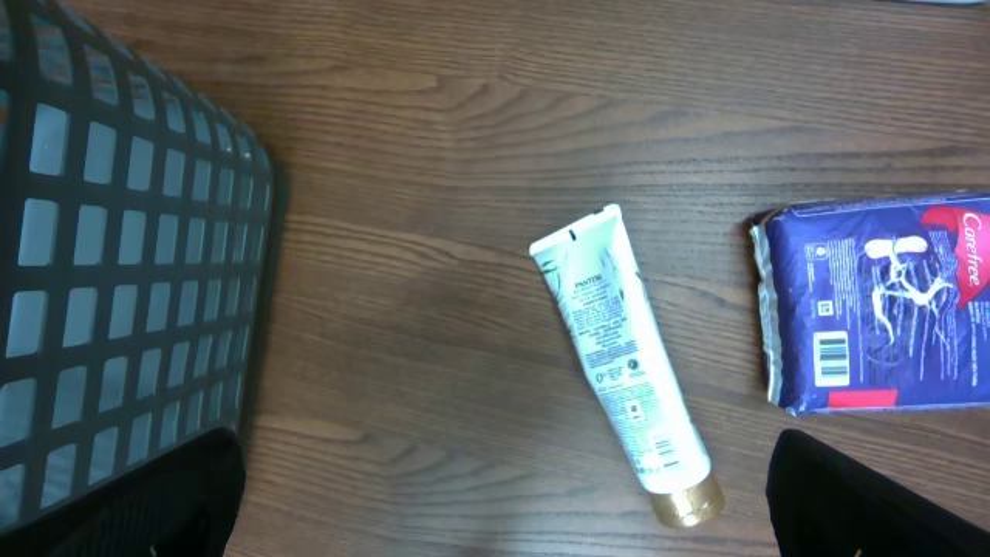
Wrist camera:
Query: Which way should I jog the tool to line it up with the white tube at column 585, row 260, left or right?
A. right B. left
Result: A
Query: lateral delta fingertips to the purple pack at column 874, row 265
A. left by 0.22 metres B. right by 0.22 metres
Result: B
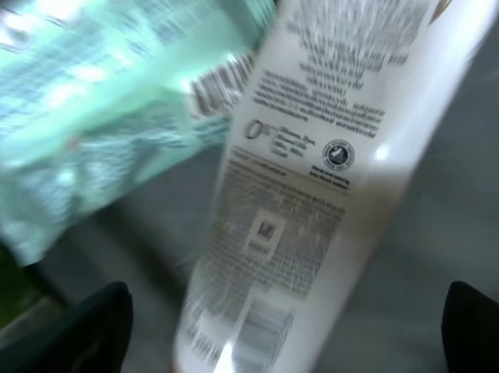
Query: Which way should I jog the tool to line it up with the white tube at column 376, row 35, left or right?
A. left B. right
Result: B
